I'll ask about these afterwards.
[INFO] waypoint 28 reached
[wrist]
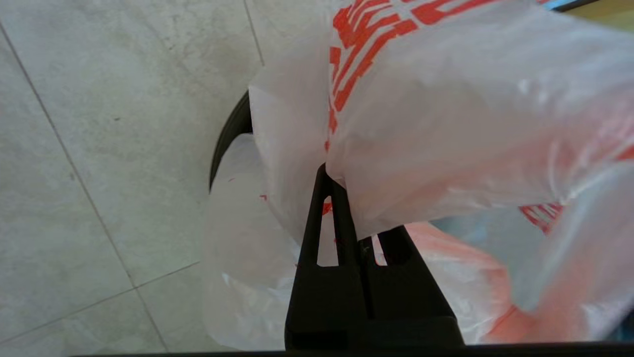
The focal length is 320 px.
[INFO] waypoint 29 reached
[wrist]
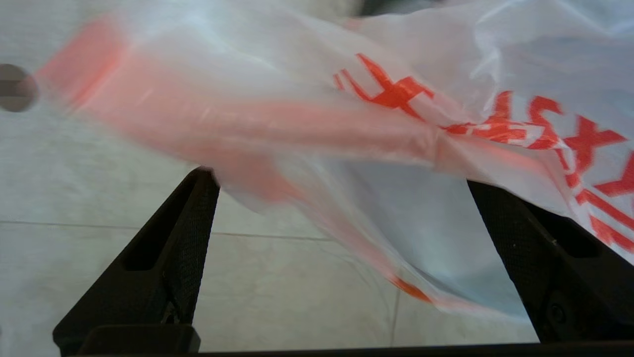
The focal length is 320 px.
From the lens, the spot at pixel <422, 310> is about 48.2 cm away.
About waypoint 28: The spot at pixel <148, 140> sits 47.9 cm from the camera.
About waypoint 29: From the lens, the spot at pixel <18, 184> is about 44.3 cm away.
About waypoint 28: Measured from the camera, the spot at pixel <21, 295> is 46.2 cm away.
